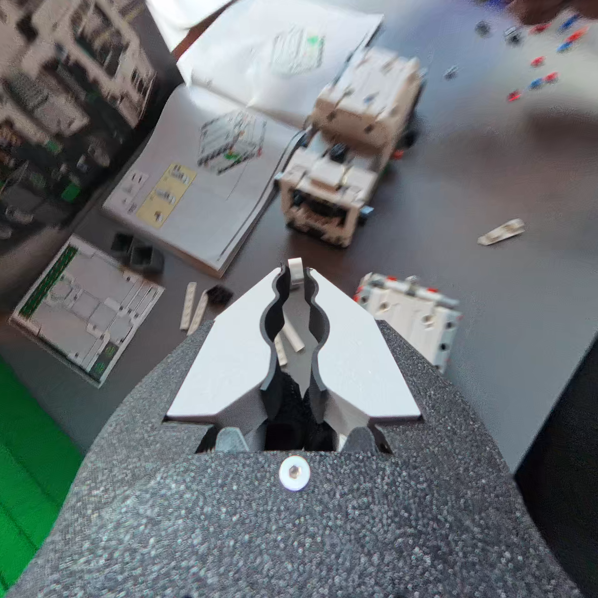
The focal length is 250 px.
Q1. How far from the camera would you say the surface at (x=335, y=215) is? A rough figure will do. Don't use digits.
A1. twenty-three centimetres

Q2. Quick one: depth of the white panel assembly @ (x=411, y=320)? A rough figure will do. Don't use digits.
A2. nineteen centimetres

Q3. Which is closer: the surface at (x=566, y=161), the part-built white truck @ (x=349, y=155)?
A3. the part-built white truck @ (x=349, y=155)

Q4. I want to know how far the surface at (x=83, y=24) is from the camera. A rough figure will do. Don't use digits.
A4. twenty-two centimetres

